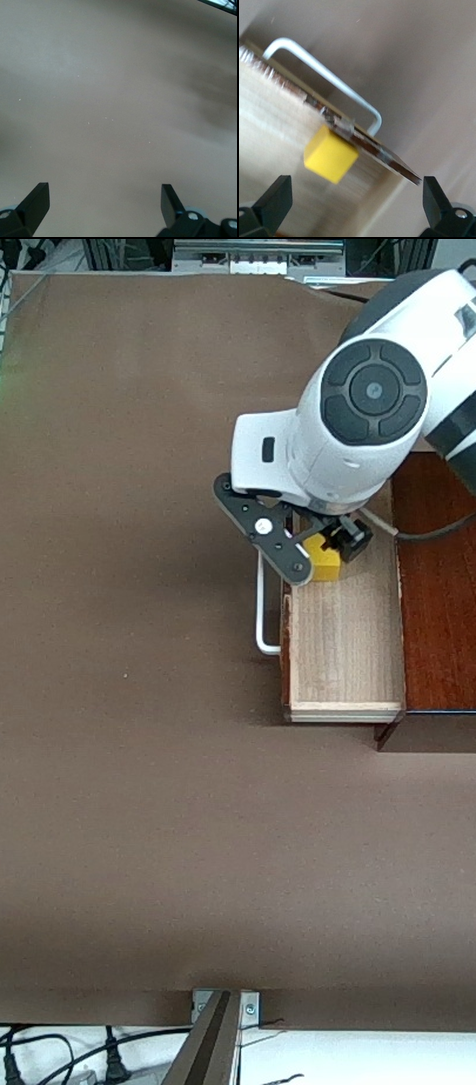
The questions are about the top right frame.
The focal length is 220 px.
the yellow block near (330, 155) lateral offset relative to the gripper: 4.0 centimetres to the left
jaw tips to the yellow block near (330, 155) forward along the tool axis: 11.3 centimetres
